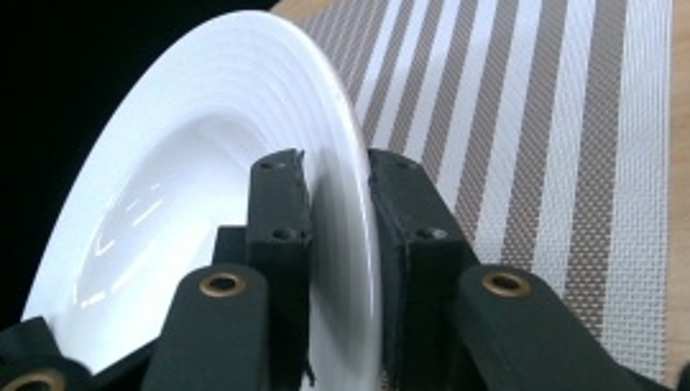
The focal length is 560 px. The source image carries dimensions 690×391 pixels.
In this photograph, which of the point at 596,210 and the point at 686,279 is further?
the point at 596,210

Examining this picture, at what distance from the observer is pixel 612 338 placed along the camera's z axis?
15.5 cm

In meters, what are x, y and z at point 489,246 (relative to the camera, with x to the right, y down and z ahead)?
(0.048, 0.017, 0.196)

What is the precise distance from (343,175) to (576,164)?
4.67 inches

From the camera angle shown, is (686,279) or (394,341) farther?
(686,279)

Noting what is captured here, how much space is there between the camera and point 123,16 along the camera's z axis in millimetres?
1035

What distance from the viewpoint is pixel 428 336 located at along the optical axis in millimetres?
81

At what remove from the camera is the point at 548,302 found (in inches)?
2.84

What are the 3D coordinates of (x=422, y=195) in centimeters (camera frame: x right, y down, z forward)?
(1.2, 0.0, 9.1)

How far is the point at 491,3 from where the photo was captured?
0.261m

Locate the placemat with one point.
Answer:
(537,90)

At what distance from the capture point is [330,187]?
99 mm

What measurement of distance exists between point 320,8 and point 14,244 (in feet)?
2.760

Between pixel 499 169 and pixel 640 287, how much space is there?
0.217 feet

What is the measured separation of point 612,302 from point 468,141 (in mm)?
87

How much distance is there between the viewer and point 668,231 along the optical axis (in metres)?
0.159

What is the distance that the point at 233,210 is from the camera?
0.188 m

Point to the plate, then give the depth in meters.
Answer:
[195,154], 0.197 meters

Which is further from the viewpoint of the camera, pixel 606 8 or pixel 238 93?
pixel 606 8
